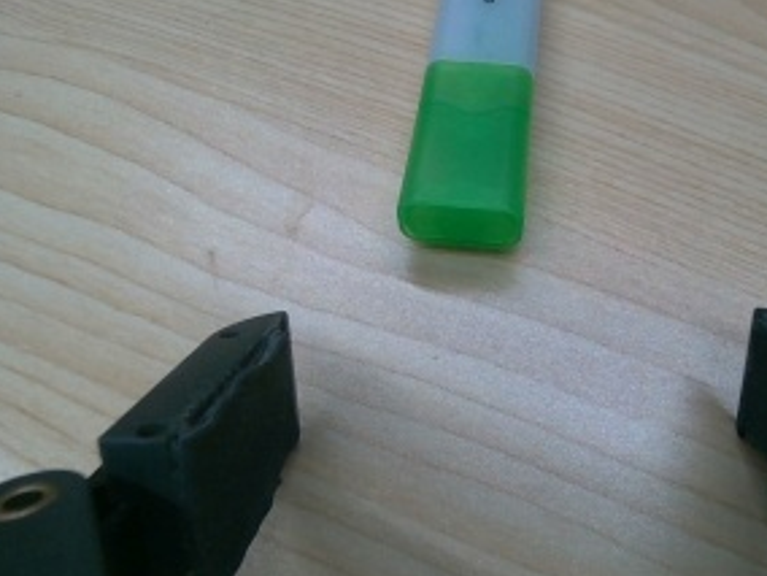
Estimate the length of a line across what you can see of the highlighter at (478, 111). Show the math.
Actual size ≈ 2.3 cm
Opposite edges: (418, 107), (531, 115)
Size in the image = √((531 - 418)² + (115 - 107)²) = 113 px
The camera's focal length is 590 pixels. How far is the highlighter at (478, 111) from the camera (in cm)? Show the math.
Distance from the camera = focal length · actual size / size in the image = 590 · 2.3 / 113 = 12.0 cm
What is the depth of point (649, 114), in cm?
14.1
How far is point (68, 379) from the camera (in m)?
0.109
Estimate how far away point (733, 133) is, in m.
0.138
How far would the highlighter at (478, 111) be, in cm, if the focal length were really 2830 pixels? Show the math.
Distance from the camera = focal length · actual size / size in the image = 2830 · 2.3 / 113 = 57.6 cm
